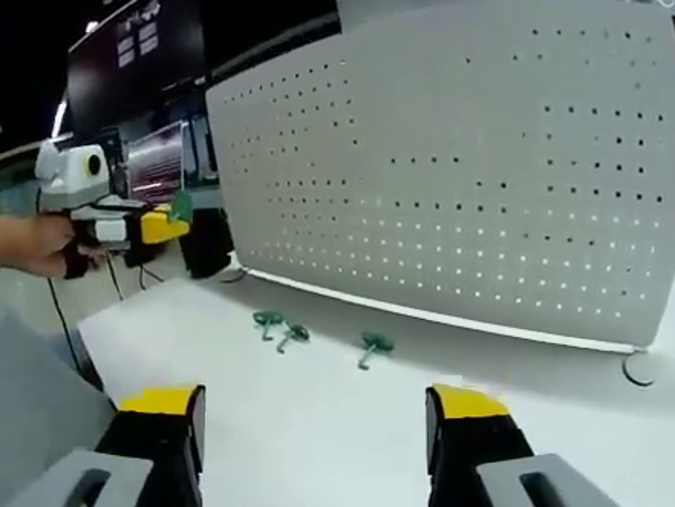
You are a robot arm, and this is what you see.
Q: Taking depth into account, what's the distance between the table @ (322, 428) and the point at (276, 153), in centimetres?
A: 38.3
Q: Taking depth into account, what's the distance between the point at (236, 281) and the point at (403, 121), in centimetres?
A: 43.4
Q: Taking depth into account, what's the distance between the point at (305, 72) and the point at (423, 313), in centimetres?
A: 35.9
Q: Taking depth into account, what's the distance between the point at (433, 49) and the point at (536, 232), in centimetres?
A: 21.8
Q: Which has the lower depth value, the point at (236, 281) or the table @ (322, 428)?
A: table @ (322, 428)
